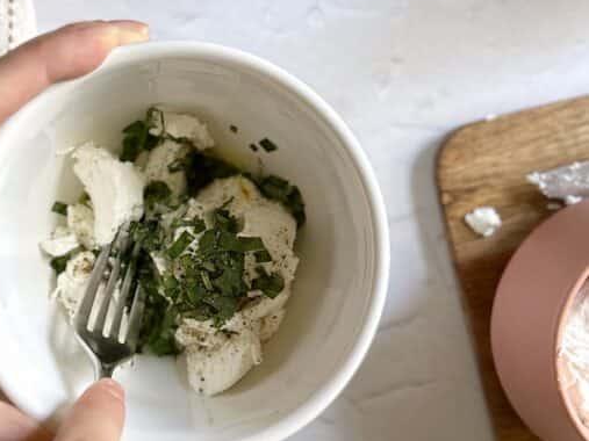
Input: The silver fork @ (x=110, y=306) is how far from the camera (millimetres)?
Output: 577 mm
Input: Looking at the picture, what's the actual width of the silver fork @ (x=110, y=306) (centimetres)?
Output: 2.2 cm
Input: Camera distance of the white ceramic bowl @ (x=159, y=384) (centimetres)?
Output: 58.2 cm
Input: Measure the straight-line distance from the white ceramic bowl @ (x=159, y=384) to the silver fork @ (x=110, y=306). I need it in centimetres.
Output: 3.2 cm
